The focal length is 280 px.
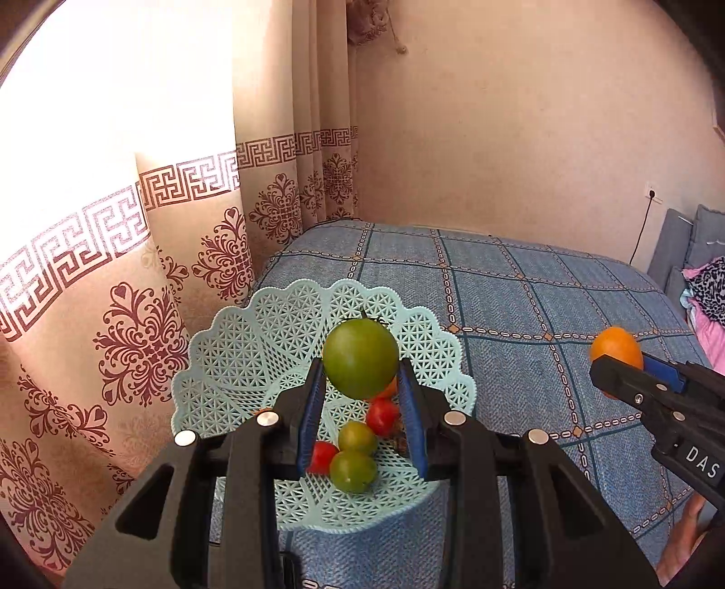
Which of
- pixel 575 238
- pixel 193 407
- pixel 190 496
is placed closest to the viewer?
pixel 190 496

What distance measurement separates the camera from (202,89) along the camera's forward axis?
0.21m

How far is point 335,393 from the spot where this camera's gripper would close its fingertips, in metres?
0.11

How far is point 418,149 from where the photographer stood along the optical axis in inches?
37.53

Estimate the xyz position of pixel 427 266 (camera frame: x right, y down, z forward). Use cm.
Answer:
(9.7, -4.4, 38.7)

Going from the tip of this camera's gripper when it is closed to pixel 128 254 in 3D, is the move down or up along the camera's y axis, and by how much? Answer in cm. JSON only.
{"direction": "up", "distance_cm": 6.8}

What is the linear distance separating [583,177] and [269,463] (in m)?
1.38

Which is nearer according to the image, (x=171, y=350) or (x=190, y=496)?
(x=190, y=496)

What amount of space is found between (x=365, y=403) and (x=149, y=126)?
364mm

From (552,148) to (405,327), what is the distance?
112.9 centimetres

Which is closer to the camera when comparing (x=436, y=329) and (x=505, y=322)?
(x=436, y=329)

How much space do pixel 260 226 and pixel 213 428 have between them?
0.41m

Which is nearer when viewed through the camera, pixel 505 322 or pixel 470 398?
pixel 470 398

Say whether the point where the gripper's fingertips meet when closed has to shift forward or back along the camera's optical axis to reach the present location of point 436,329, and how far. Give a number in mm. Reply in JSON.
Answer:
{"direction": "forward", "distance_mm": 94}

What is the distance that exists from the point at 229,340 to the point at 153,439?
14.6 cm

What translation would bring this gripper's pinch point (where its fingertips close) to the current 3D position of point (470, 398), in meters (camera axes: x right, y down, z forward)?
(0.074, 0.032, 0.036)

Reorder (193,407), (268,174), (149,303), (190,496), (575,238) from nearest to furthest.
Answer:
(190,496) → (193,407) → (149,303) → (268,174) → (575,238)

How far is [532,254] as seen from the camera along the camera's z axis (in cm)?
45.1

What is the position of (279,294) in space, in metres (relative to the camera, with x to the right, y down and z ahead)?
(-0.075, -0.003, 0.258)

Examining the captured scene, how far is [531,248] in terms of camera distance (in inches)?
18.61

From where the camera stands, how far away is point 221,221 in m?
0.30

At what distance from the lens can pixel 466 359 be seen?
0.26 m

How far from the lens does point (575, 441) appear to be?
0.17 m

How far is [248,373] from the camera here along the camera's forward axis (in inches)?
8.92

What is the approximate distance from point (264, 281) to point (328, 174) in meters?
0.48

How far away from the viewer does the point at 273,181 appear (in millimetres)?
449

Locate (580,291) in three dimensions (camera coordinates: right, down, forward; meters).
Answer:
(0.363, -0.010, 0.354)
